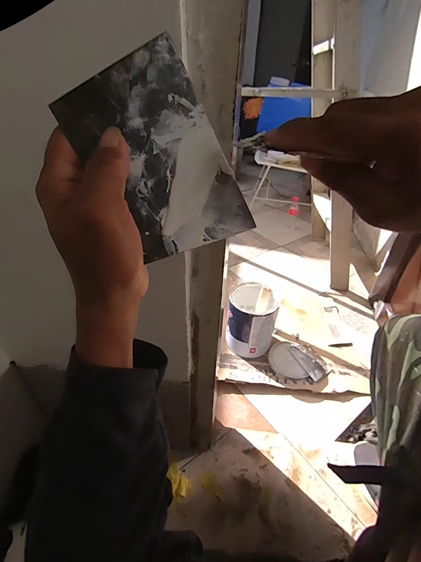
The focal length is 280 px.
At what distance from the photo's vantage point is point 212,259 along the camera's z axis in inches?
14.92

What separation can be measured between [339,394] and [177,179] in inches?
35.74

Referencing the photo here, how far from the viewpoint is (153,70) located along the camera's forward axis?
196 millimetres

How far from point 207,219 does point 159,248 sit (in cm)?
4.3

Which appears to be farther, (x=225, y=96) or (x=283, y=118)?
(x=283, y=118)

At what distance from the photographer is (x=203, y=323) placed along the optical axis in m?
0.45

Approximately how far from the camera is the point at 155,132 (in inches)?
7.81

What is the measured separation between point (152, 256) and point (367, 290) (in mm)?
1514

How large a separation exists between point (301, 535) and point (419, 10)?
2.31 m

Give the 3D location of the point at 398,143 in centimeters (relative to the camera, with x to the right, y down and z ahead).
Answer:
(10.0, -7.3, 15.0)

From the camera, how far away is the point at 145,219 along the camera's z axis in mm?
199

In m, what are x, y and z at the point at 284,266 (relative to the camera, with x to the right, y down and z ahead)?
(0.415, -0.083, 1.573)

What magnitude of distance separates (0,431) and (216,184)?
62.7 centimetres

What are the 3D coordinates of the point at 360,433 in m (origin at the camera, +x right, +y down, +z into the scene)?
(0.419, 0.425, 0.787)

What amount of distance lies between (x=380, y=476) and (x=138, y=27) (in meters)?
0.74

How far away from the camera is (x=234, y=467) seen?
67.8 cm

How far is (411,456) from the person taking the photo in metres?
0.40

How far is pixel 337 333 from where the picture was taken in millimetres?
1137

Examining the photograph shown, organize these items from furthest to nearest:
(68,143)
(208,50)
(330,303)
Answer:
(330,303), (208,50), (68,143)

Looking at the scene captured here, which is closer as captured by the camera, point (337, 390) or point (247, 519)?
point (247, 519)

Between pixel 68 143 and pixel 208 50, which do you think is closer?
pixel 68 143

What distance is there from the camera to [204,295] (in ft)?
1.38

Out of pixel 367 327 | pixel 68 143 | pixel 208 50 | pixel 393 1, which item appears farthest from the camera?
pixel 393 1
